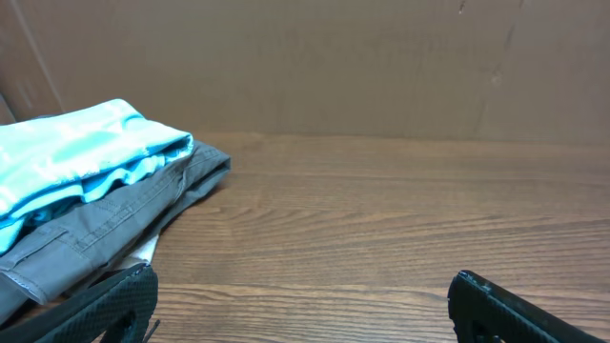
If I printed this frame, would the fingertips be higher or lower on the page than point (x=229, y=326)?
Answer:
Higher.
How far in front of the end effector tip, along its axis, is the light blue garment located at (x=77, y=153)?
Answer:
0.218 m.
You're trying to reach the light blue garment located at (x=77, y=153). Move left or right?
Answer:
Left.
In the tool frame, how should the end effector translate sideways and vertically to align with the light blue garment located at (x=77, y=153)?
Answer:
0.233 m to the left, 0.048 m down.
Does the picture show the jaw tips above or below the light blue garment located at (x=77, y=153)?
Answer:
Below.
